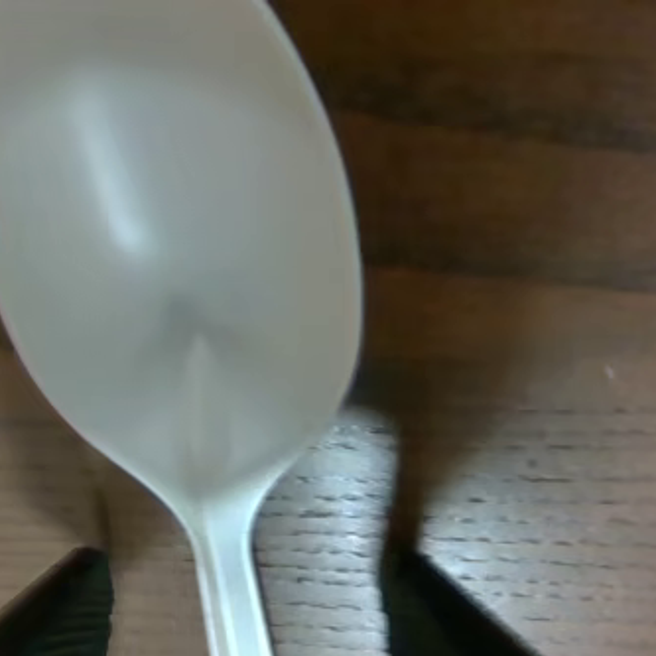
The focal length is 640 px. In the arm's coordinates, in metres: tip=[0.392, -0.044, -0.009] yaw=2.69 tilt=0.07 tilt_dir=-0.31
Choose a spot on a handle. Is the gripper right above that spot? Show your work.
Handle: pixel (241, 649)
Going straight down, the gripper lands at: (232, 580)
Offset right in the image ≈ 0.001 m
Offset up in the image ≈ -0.016 m
Image right, in the arm's axes = (cos(yaw), sin(yaw)) = (cos(2.69), sin(2.69)) = (-0.900, 0.436)
Image up, in the arm's axes = (-sin(yaw), cos(yaw)) = (-0.436, -0.900)
Move = offset right · image right + offset up · image up = 0.001 · (-0.900, 0.436) + (-0.016) · (-0.436, -0.900) = (0.006, 0.015) m
Goal = tip + move = (0.392, -0.044) + (0.006, 0.015) = (0.398, -0.029) m
Distance to move = √(0.006² + 0.015²) = 0.016 m
Lined up (within 0.02 m)? 0.016 < 0.02, so yes
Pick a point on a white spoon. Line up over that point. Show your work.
White spoon: pixel (158, 188)
Going straight down, the gripper lands at: (232, 580)
Offset right in the image ≈ -0.008 m
Offset up in the image ≈ 0.057 m
Image right, in the arm's axes = (cos(yaw), sin(yaw)) = (cos(2.69), sin(2.69)) = (-0.900, 0.436)
Image up, in the arm's axes = (-sin(yaw), cos(yaw)) = (-0.436, -0.900)
Move = offset right · image right + offset up · image up = -0.008 · (-0.900, 0.436) + 0.057 · (-0.436, -0.900) = (-0.018, -0.055) m
Goal = tip + move = (0.392, -0.044) + (-0.018, -0.055) = (0.374, -0.099) m
Distance to move = √((-0.018)² + (-0.055)²) = 0.058 m
Lined up to begin with (within 0.02 m)? 0.058 ≥ 0.02, so no
